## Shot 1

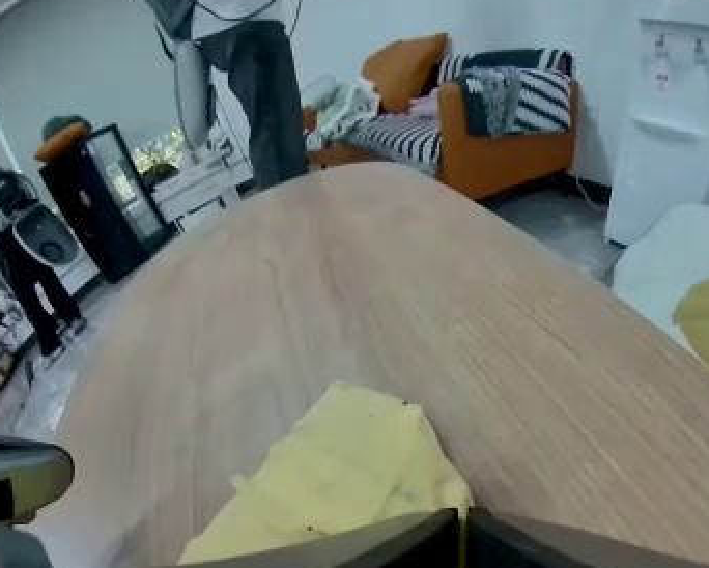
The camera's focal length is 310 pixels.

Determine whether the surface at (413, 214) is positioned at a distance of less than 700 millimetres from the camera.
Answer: Yes
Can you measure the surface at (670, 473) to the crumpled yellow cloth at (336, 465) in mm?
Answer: As the crow flies, the surface at (670, 473) to the crumpled yellow cloth at (336, 465) is 148 millimetres.
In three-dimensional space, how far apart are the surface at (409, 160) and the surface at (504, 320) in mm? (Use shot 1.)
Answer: Straight-line distance, the surface at (409, 160) to the surface at (504, 320): 1104 millimetres.
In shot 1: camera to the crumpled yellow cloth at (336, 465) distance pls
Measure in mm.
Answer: The camera sees the crumpled yellow cloth at (336, 465) at a depth of 132 millimetres.
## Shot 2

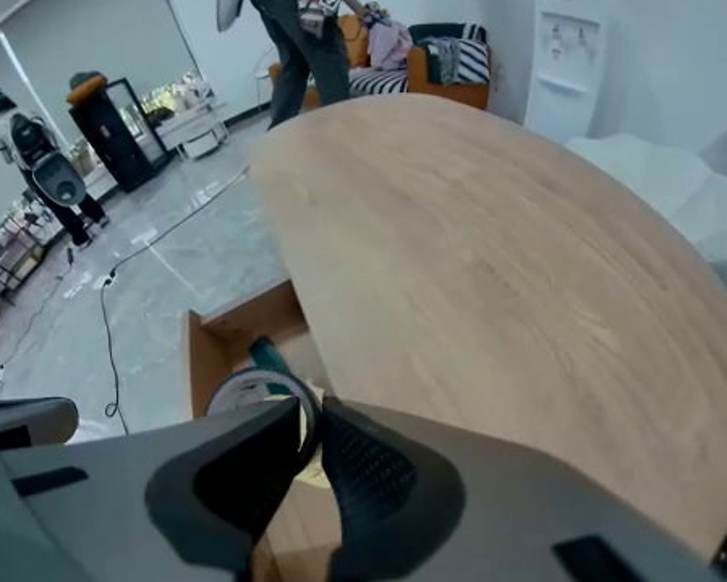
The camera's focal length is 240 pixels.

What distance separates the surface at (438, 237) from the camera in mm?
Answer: The camera depth at the surface at (438, 237) is 239 millimetres.
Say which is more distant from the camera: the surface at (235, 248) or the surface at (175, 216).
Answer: Of the pair the surface at (235, 248) and the surface at (175, 216), the one farther out is the surface at (175, 216).
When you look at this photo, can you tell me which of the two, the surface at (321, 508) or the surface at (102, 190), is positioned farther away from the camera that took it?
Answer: Of the surface at (321, 508) and the surface at (102, 190), the more distant from the viewpoint is the surface at (102, 190).
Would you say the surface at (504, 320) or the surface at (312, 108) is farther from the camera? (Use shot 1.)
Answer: Given the surface at (504, 320) and the surface at (312, 108), the farther one from the lens is the surface at (312, 108).
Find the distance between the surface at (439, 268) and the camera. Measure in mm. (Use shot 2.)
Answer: The surface at (439, 268) sits 218 millimetres from the camera.
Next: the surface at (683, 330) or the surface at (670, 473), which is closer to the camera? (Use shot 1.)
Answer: Of the surface at (683, 330) and the surface at (670, 473), the camera is closer to the surface at (670, 473).
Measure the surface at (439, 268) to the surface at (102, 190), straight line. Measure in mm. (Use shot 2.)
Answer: From the surface at (439, 268) to the surface at (102, 190) it is 3253 millimetres.
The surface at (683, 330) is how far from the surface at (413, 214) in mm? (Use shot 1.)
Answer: The estimated distance from the surface at (683, 330) to the surface at (413, 214) is 495 millimetres.
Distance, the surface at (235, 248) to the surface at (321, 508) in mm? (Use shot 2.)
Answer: Straight-line distance, the surface at (235, 248) to the surface at (321, 508): 958 millimetres.
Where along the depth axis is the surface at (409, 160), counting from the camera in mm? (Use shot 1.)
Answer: The surface at (409, 160) lies at roughly 1158 millimetres from the camera.
